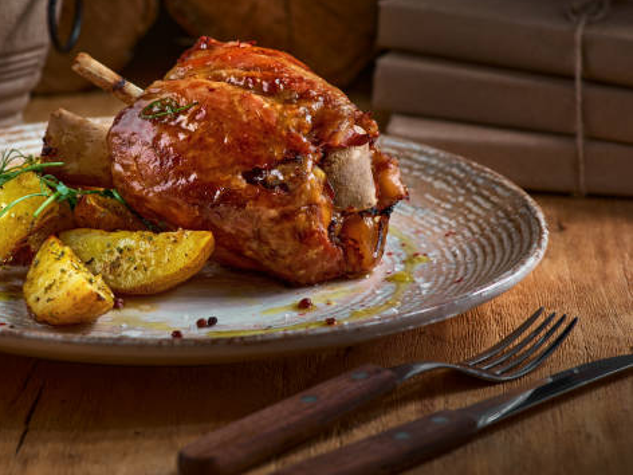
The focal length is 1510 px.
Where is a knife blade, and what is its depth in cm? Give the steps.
Location: (546, 389)
Edge pixels: (460, 411), (632, 357)
Size in the image = sqrt((632 - 460)^2 + (411 - 357)^2) = 180 px
Actual size: about 6.7 cm
Distance = focal length * actual size / size in the image = 1510 * 6.7 / 180 = 56.2 cm
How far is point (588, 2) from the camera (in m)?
0.86
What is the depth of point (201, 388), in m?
0.58
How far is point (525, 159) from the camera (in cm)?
84.8
